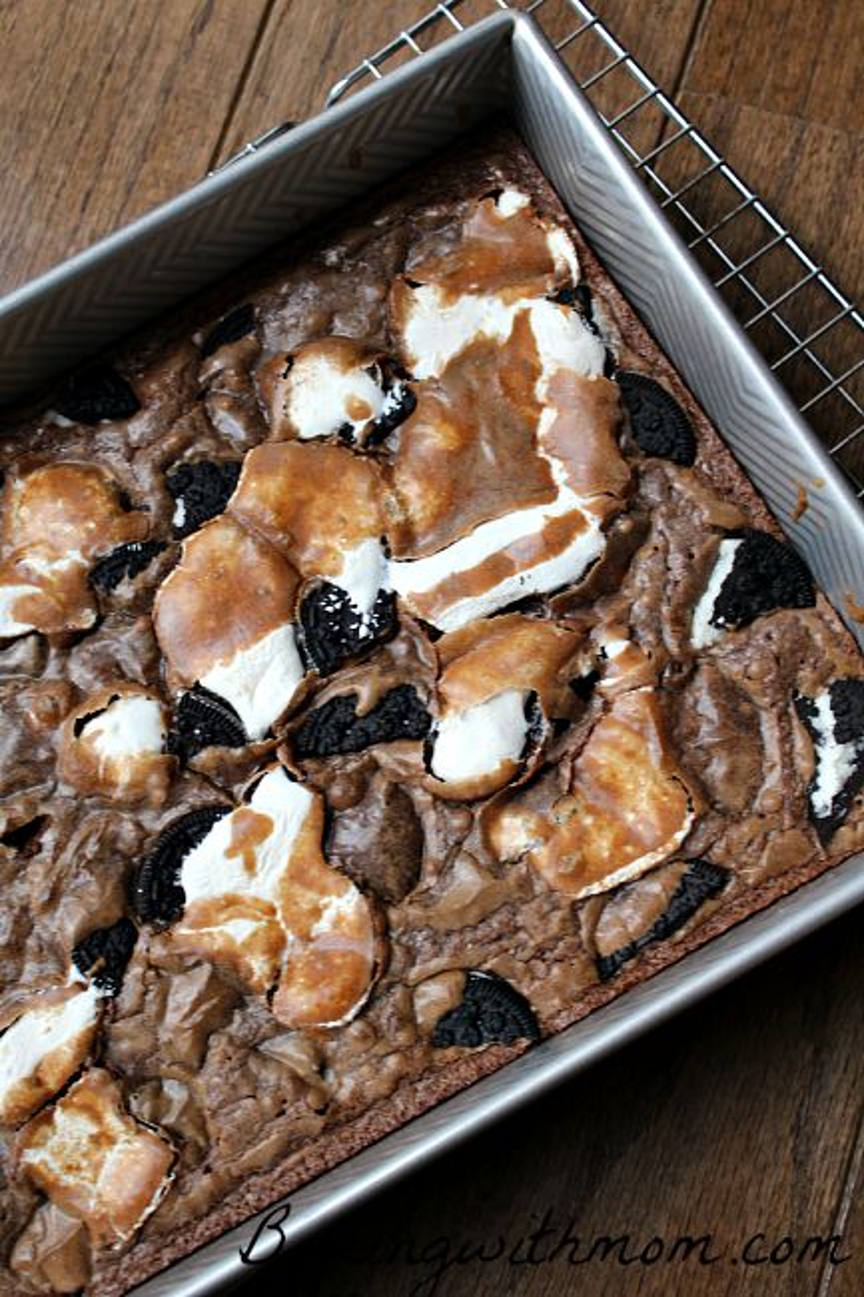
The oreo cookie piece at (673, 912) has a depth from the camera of 23.6 inches.
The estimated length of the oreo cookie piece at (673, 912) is 1.7 inches.
